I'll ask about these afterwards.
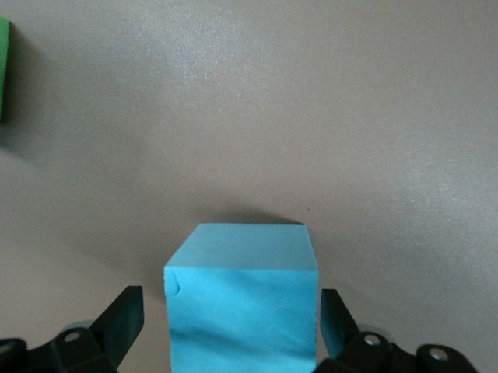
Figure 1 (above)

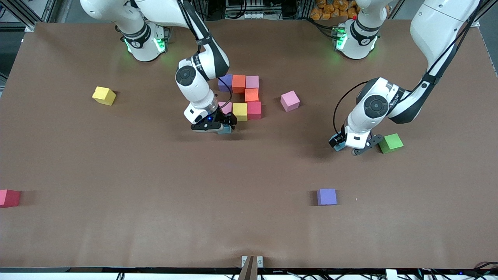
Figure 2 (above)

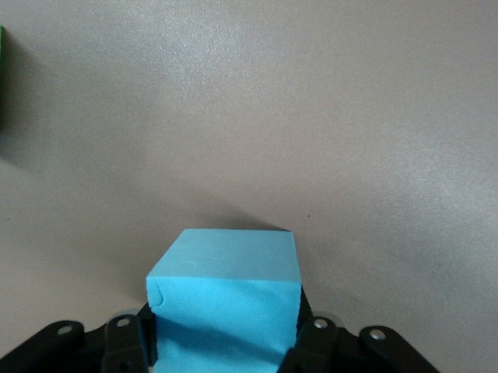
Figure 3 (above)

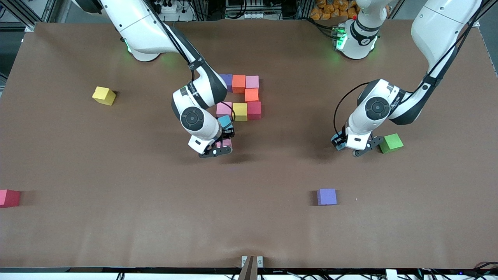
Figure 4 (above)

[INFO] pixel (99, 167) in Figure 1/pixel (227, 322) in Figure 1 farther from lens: pixel (99, 167) in Figure 1
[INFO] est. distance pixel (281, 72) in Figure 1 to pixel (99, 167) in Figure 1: 11.8 cm
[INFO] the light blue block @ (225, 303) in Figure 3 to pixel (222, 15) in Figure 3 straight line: 13.9 cm
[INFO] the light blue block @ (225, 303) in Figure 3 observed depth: 11.6 cm
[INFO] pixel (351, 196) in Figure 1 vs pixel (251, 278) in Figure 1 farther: pixel (351, 196) in Figure 1
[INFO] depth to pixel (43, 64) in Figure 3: 16.7 cm
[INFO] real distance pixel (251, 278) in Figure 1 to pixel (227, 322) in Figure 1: 2.2 cm
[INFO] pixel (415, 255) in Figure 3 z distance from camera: 16.8 cm
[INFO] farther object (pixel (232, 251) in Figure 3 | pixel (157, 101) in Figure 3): pixel (157, 101) in Figure 3
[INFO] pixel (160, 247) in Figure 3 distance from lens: 18.1 cm
